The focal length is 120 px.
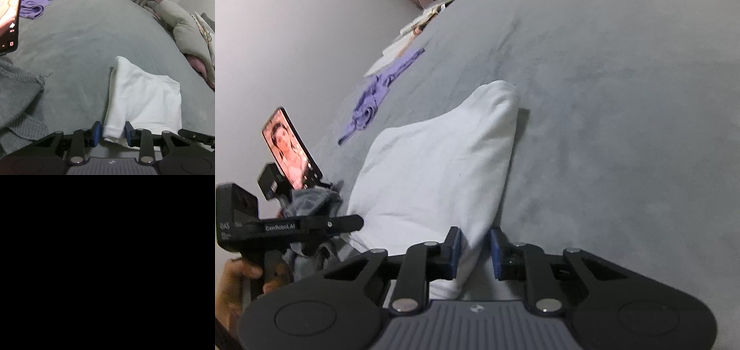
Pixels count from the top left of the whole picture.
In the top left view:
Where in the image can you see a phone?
[1,18]

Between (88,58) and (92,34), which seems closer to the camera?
(88,58)

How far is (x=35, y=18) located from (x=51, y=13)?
0.179 ft

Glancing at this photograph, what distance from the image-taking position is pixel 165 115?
205 mm

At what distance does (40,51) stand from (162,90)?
0.248m

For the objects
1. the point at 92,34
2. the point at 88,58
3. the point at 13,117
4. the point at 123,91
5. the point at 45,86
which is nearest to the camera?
the point at 13,117

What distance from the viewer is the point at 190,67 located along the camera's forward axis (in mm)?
629

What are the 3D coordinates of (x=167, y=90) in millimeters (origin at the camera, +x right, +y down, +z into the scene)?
(136, 5, 246)

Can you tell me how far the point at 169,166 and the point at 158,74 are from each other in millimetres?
302

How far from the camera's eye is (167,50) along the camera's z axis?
51.7 centimetres

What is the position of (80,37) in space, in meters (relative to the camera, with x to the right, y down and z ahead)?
(-0.061, -0.112, 0.245)

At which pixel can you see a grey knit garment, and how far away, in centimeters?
(10, 97), 8.6 centimeters

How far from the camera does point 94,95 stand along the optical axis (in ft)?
0.584

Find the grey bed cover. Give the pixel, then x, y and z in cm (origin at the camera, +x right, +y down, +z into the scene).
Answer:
(75, 49), at (-6.0, -7.4, 21.7)

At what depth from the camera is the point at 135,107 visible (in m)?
0.177

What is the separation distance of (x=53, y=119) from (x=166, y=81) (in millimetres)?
258

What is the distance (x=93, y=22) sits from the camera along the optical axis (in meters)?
0.316

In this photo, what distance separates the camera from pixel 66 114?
0.466 ft

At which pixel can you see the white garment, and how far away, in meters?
[144,95], 0.200 meters

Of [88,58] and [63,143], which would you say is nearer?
[63,143]

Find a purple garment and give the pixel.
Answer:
(34, 5)

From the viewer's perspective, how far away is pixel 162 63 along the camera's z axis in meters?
0.378
